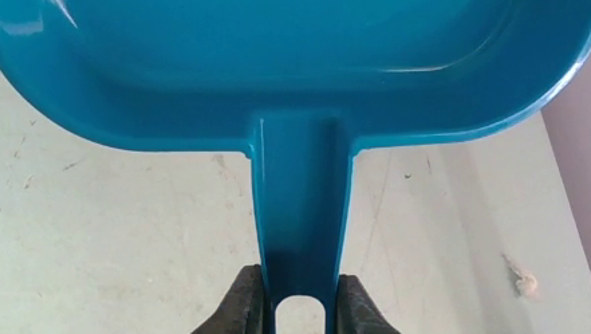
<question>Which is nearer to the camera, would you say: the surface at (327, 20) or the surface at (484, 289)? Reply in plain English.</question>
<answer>That's the surface at (327, 20).</answer>
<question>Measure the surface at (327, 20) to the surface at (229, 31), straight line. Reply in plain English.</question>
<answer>About 21 mm, straight-line.</answer>
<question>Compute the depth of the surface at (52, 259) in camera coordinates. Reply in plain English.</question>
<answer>The camera is 377 mm from the surface at (52, 259).</answer>
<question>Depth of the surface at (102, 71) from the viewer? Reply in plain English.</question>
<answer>Looks like 124 mm.</answer>
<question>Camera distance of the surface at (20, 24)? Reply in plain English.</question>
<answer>That's 111 mm.</answer>
